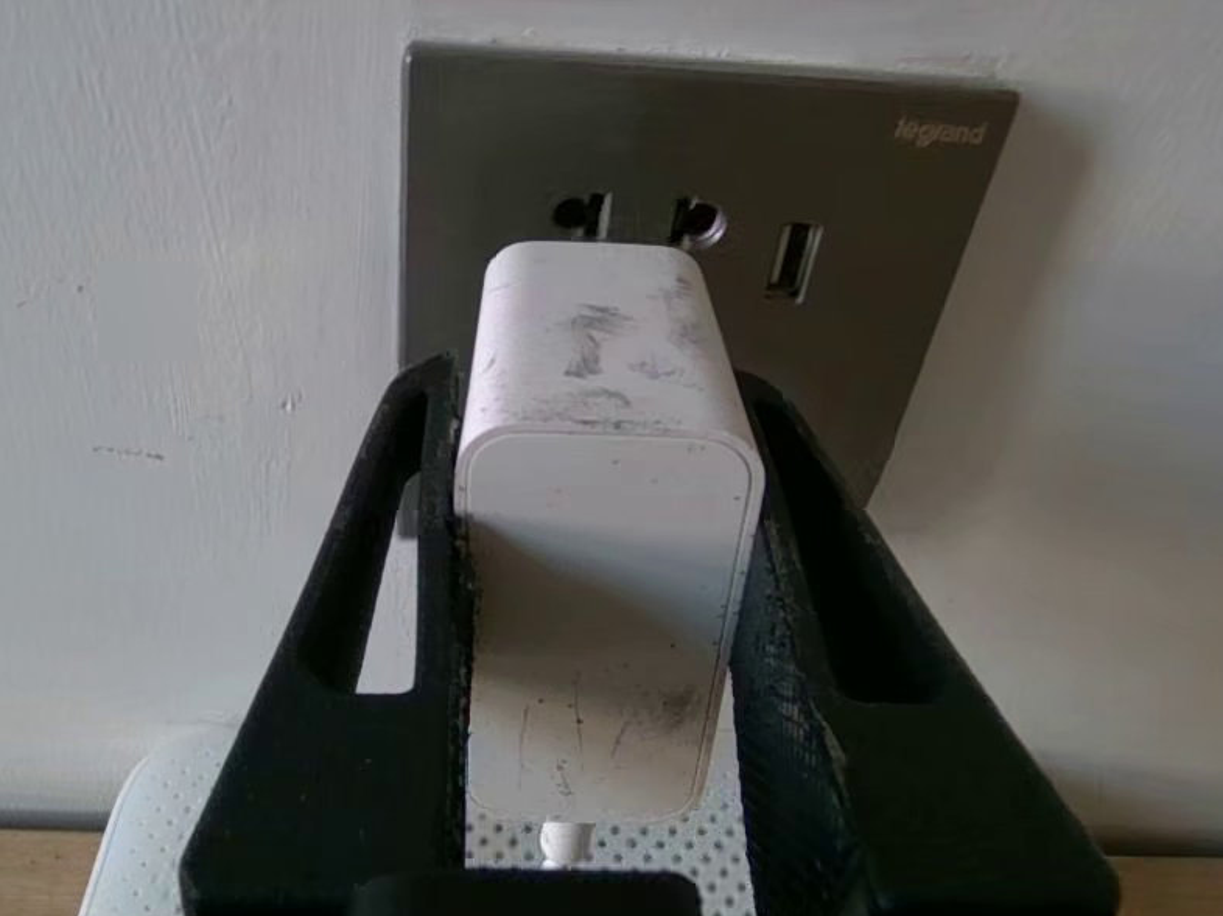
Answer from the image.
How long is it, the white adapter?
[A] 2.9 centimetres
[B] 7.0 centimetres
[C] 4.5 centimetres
B
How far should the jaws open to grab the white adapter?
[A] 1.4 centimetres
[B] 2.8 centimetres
B
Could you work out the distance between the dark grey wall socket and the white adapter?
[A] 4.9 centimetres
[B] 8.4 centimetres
B
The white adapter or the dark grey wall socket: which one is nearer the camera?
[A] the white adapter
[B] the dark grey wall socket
A
